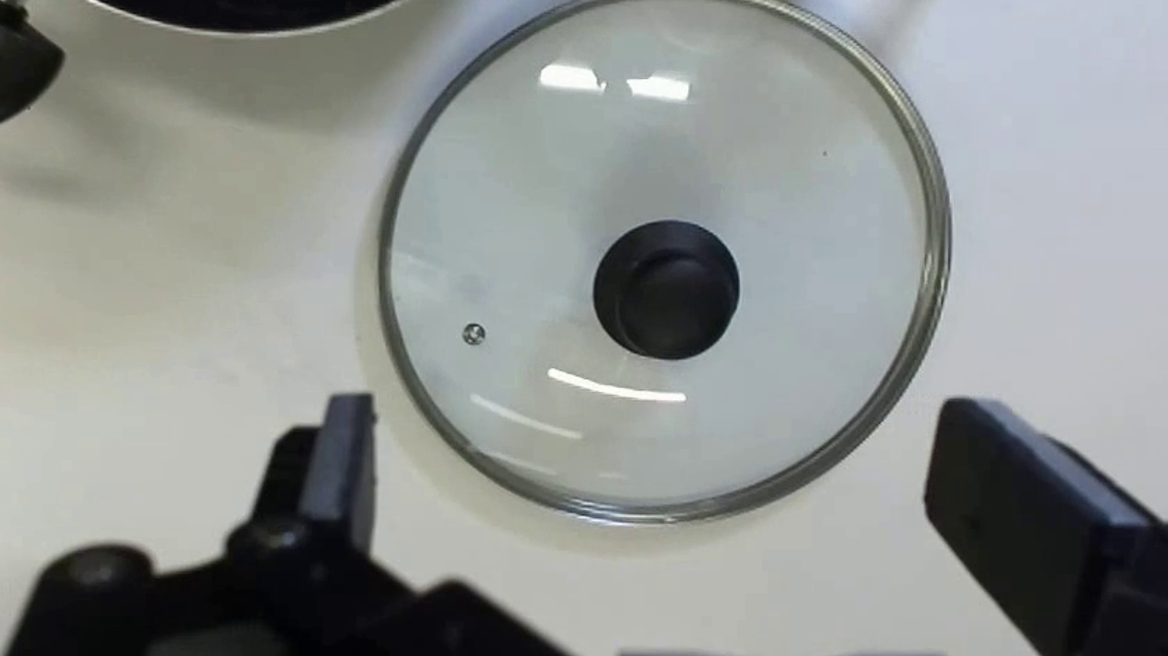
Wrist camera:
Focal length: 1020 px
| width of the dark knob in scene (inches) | 2.3 |
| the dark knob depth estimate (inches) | 16.3 |
